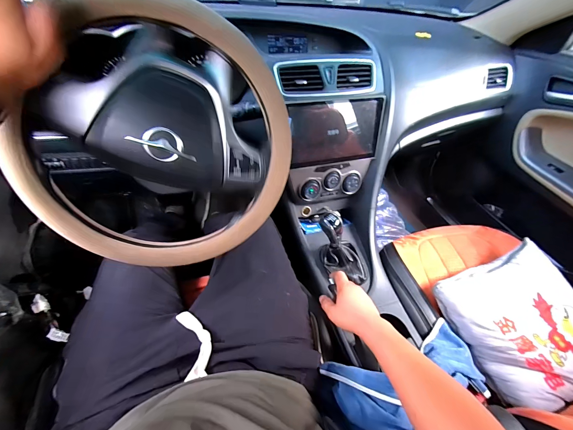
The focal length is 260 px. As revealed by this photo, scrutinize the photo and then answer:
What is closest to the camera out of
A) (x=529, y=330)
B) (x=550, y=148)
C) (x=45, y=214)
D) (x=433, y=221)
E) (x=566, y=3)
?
(x=45, y=214)

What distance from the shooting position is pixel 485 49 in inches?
33.27

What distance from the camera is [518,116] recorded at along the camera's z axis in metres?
0.871

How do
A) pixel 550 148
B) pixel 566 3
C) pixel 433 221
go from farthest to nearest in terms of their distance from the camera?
pixel 433 221 > pixel 550 148 > pixel 566 3

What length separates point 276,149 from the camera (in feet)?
1.407

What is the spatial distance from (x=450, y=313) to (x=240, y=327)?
0.503 m

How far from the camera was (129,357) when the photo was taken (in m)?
0.416

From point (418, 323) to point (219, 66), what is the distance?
2.206ft

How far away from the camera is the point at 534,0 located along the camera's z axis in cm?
75.9

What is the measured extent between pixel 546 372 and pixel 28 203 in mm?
965

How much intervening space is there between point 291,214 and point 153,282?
14.22 inches

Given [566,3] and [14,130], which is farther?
[566,3]

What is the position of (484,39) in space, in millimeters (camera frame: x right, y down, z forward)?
(629, -558, 842)

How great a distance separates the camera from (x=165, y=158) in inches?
14.38

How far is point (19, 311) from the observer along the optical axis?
0.480 meters

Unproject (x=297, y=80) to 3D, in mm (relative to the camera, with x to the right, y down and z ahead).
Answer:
(25, -304, 600)

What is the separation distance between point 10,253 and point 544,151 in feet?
4.940

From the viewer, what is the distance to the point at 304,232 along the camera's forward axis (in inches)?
28.77

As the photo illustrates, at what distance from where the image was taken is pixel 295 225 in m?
0.714

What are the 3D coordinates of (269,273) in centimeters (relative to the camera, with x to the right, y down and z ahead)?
(-3.4, 11.8, 53.7)

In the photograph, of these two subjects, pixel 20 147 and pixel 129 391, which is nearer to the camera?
pixel 20 147

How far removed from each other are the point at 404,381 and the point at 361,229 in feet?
1.336

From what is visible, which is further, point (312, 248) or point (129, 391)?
point (312, 248)
